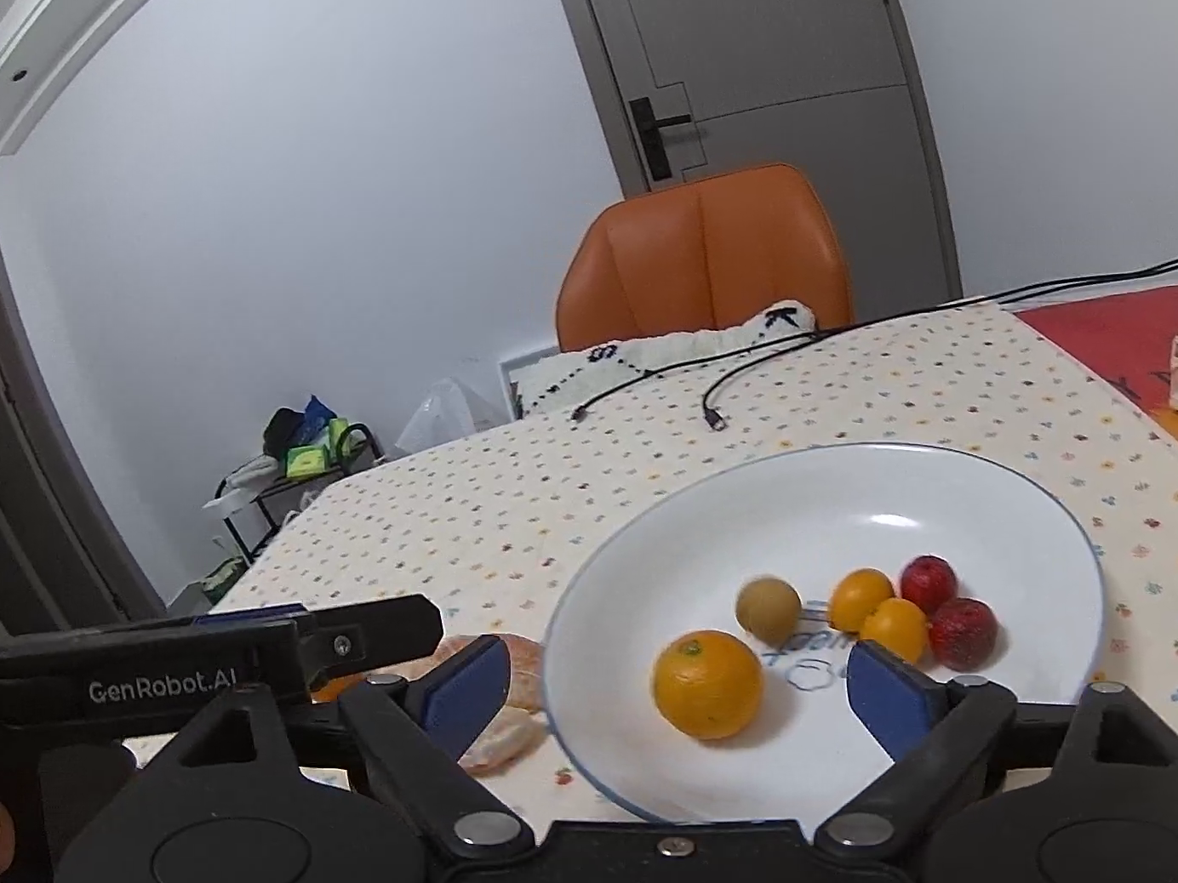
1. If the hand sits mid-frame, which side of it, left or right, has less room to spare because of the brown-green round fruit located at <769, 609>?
right
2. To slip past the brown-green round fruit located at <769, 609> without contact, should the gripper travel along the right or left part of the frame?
left
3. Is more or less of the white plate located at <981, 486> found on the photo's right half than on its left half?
more
